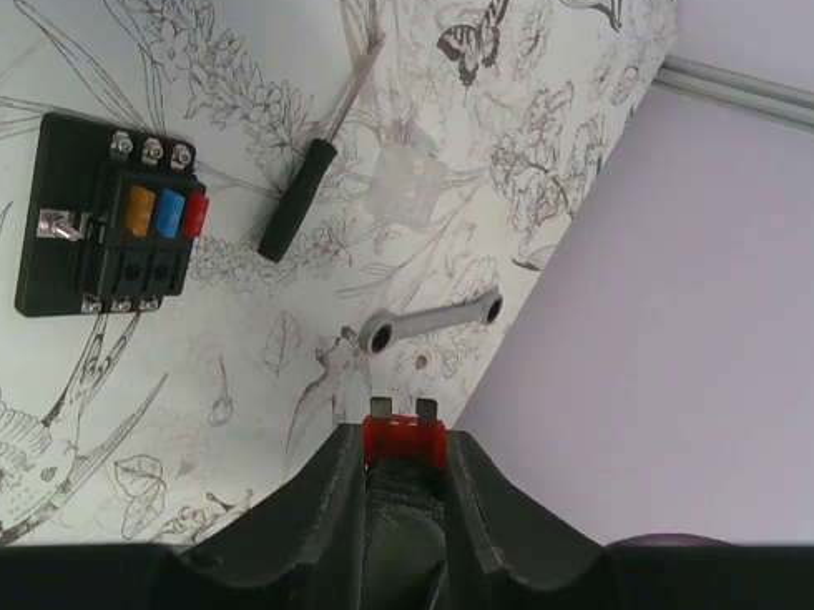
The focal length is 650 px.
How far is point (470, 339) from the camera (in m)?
0.69
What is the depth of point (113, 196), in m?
0.27
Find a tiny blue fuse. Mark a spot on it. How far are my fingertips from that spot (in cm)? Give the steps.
Where the fingertips would meet: at (385, 441), depth ≈ 15.0 cm
Tiny blue fuse: at (170, 201), depth ≈ 27.8 cm
Ahead = object depth − fingertip depth = 27.8 − 15.0 = 12.8 cm
Right of the fingertips ≈ -9.8 cm
Down from the fingertips ≈ -8.7 cm
Distance = √(ahead² + right² + down²) = √(12.8² + (-9.8)² + (-8.7)²) = 18.3 cm
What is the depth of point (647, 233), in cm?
75.8
